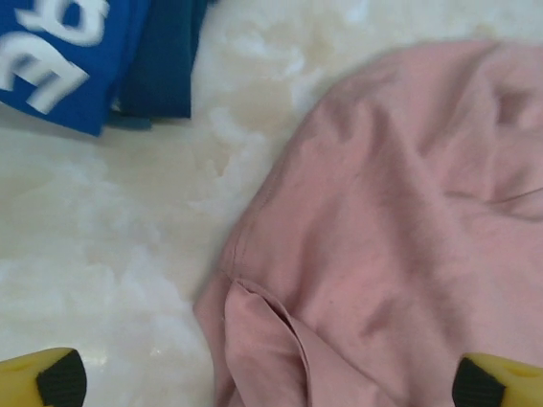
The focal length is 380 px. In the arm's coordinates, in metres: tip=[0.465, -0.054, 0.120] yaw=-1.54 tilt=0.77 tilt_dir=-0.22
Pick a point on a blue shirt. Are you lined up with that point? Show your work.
Blue shirt: at (62, 49)
Spot straight below the gripper: (222, 356)
Gap right in the image ≈ -0.075 m
Gap up in the image ≈ 0.120 m
Image right, in the arm's axes = (cos(yaw), sin(yaw)) = (cos(-1.54), sin(-1.54)) = (0.031, -1.000)
Image up, in the arm's axes = (-sin(yaw), cos(yaw)) = (1.000, 0.031)
Move = gap right · image right + gap up · image up = -0.075 · (0.031, -1.000) + 0.120 · (1.000, 0.031) = (0.118, 0.079) m
New position = tip + move = (0.465, -0.054) + (0.118, 0.079) = (0.583, 0.025) m
Distance to move = √(0.118² + 0.079²) = 0.142 m
Lined up (within 0.02 m)? 0.142 ≥ 0.02, so no
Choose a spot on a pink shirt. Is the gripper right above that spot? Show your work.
Pink shirt: at (416, 220)
Spot straight below the gripper: (222, 356)
Gap right in the image ≈ 0.096 m
Gap up in the image ≈ 0.068 m
Image right, in the arm's axes = (cos(yaw), sin(yaw)) = (cos(-1.54), sin(-1.54)) = (0.031, -1.000)
Image up, in the arm's axes = (-sin(yaw), cos(yaw)) = (1.000, 0.031)
Move = gap right · image right + gap up · image up = 0.096 · (0.031, -1.000) + 0.068 · (1.000, 0.031) = (0.071, -0.094) m
New position = tip + move = (0.465, -0.054) + (0.071, -0.094) = (0.536, -0.148) m
Distance to move = √(0.071² + (-0.094)²) = 0.118 m
Lined up (within 0.02 m)? 0.118 ≥ 0.02, so no
